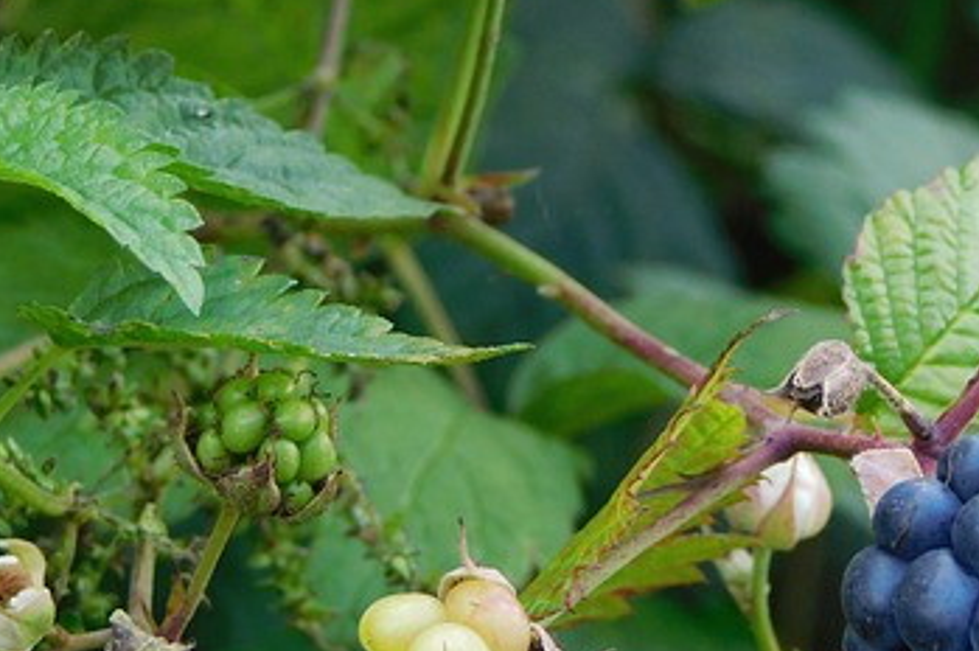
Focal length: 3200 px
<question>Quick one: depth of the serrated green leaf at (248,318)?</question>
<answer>159 mm</answer>
